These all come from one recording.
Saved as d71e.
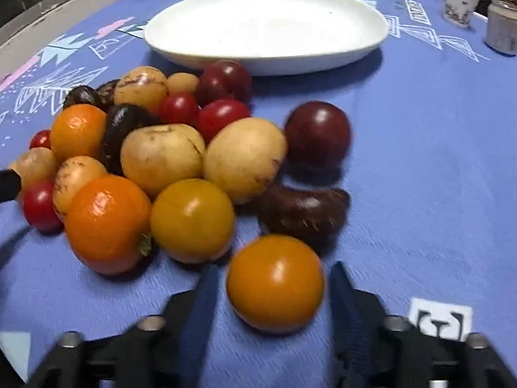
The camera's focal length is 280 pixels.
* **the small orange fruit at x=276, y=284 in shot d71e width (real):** 0.04 m
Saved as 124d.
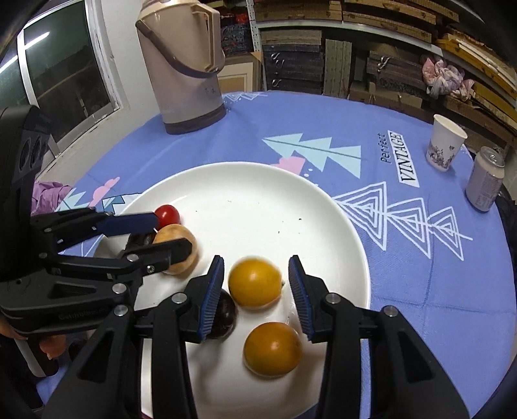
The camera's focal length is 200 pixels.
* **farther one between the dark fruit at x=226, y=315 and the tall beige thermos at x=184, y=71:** The tall beige thermos
